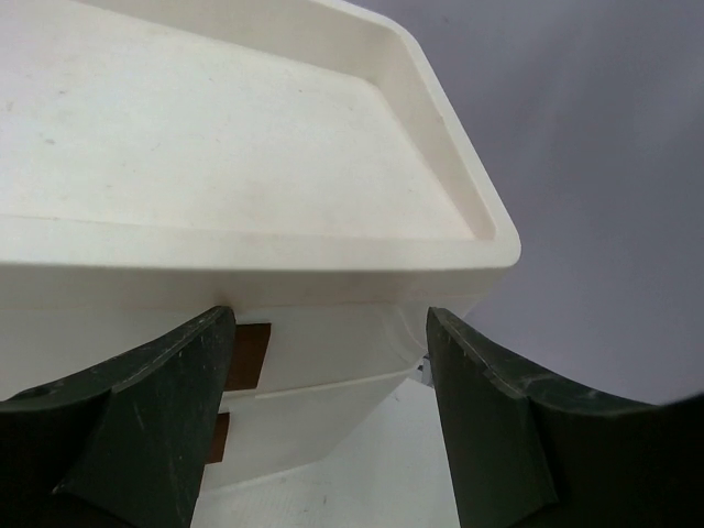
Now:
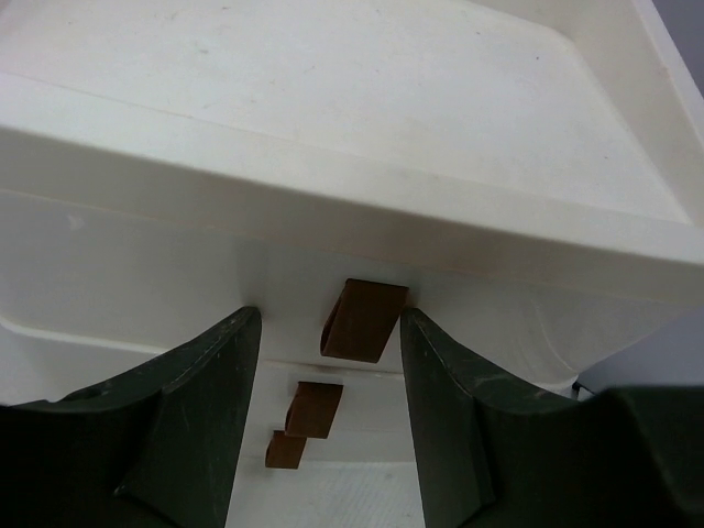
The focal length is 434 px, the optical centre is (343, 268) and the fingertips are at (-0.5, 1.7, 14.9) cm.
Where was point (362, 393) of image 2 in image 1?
[247, 415]
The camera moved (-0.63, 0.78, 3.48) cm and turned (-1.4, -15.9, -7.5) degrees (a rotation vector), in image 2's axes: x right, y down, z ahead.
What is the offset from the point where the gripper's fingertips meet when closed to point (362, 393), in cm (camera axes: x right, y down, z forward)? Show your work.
Same point in image 1: (247, 415)
Lens distortion: small, but there's too little parallax to triangulate reliably
Depth by eye ≈ 20.5 cm
Right of the camera = (x - centre x) × depth / focal length = (362 - 343) × 20.5 / 434 = 0.9 cm
Down from the camera = (y - centre y) × depth / focal length = (393 - 268) × 20.5 / 434 = 5.9 cm
From the fingertips = (right, down, depth) - fingertips = (0.9, 5.9, 20.5) - (-0.5, 1.7, 14.9) = (1.4, 4.2, 5.6) cm
Between the fingers? no
